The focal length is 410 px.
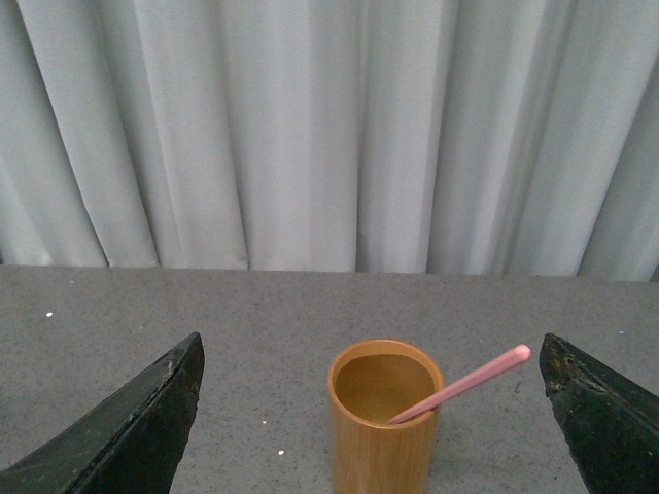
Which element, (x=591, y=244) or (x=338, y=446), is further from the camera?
(x=591, y=244)

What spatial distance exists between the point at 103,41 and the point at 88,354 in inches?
15.09

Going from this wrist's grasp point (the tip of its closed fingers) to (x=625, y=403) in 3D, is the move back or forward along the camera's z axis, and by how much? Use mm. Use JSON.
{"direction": "back", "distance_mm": 26}

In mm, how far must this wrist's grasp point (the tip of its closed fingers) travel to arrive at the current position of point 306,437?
332

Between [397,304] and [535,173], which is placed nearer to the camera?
[397,304]

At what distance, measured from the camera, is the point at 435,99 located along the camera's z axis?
503 mm

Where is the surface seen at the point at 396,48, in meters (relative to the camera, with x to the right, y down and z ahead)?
(0.083, -0.251, 0.502)

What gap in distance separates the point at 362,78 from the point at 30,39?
394 millimetres

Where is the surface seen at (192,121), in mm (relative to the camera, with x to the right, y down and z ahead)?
(-173, -164, 513)

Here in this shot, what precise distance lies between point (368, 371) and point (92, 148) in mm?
459

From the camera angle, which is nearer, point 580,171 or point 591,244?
point 580,171

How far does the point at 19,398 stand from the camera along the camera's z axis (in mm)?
434

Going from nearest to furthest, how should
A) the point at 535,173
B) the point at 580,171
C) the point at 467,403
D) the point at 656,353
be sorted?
the point at 467,403 < the point at 656,353 < the point at 580,171 < the point at 535,173

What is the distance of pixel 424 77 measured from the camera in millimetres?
495

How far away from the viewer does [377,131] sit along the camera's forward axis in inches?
22.21

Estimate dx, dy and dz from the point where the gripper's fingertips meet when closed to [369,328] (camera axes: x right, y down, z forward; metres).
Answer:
(0.042, 0.076, 0.424)

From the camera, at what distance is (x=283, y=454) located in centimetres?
37.7

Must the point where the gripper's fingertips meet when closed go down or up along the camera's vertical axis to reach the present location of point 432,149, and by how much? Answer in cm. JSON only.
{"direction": "up", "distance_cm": 15.7}

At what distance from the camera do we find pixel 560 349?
0.304 ft

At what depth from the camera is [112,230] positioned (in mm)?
602

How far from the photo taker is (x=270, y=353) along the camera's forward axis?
19.18 inches

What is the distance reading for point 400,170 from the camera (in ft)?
1.862

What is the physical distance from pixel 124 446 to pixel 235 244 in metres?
0.568

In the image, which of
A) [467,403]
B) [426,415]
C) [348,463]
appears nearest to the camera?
[426,415]

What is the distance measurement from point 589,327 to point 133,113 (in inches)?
26.19

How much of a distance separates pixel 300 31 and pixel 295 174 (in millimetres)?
177

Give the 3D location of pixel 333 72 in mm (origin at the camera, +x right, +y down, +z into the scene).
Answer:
(4, -215, 488)
